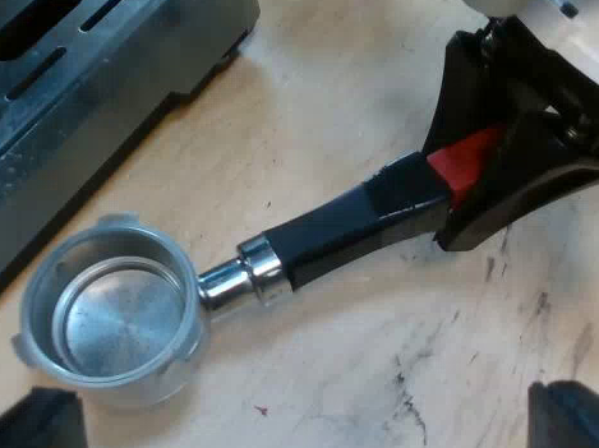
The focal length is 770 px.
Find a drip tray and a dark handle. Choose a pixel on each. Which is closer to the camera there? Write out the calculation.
Drip tray: pixel (28, 60), depth ≈ 33.5 cm
Dark handle: pixel (402, 203), depth ≈ 29.2 cm
Depths: 29.2 < 33.5
Closer to the camera: dark handle
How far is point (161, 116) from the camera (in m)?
0.397
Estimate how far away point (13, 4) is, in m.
0.353
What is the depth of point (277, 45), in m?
0.429
